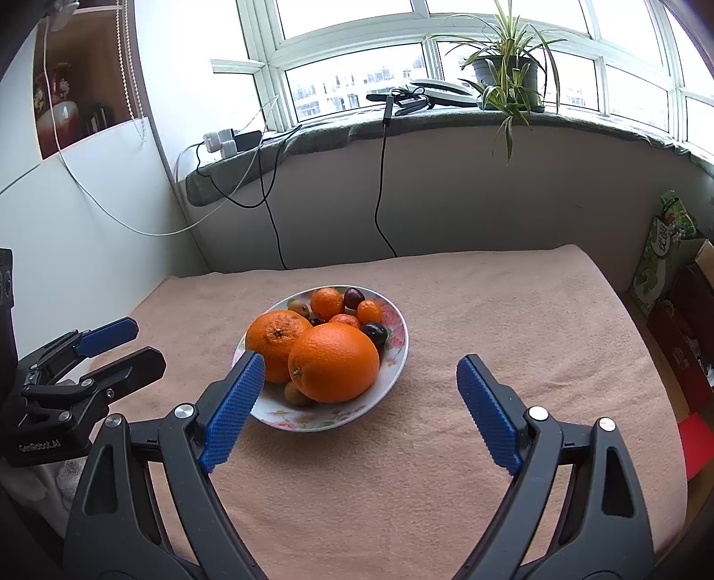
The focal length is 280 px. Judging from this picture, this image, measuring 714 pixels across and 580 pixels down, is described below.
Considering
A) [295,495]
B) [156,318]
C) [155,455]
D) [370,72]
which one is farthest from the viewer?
[370,72]

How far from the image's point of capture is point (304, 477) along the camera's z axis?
17.2cm

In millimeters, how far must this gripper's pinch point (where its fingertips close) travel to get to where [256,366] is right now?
50

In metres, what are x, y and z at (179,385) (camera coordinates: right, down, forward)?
(-0.224, 0.130, 0.273)

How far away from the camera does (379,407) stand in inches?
8.58

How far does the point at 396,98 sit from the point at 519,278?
1.271ft

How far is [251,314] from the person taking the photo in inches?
14.21

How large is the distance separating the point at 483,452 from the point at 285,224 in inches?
20.21

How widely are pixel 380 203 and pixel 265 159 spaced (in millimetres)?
238

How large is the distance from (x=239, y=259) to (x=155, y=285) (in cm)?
22.3

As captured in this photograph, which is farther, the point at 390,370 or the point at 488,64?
the point at 488,64

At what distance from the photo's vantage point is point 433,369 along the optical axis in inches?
9.34

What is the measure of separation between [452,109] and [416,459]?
544 mm

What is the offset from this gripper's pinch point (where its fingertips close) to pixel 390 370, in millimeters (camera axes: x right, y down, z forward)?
(25, 37, 88)

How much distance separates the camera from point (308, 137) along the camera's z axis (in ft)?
1.45

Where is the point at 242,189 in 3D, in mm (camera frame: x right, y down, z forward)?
(-240, -191, 514)

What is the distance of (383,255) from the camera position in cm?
54.6

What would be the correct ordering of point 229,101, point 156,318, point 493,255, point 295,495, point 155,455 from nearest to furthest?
point 155,455
point 295,495
point 493,255
point 156,318
point 229,101

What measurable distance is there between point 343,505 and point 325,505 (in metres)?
0.01

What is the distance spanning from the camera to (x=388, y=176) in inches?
17.92

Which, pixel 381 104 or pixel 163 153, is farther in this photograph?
pixel 381 104

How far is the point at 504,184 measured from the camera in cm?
42.4

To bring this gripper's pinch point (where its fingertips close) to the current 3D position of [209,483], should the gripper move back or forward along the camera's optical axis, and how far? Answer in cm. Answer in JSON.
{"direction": "back", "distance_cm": 8.3}

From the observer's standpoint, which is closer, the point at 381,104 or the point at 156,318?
the point at 156,318

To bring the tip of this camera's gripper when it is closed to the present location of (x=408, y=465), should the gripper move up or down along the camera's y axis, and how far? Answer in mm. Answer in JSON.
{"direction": "down", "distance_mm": 99}

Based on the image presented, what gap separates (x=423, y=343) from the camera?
26.5 centimetres

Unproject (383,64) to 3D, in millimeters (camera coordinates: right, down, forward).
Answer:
(111, -948, 921)
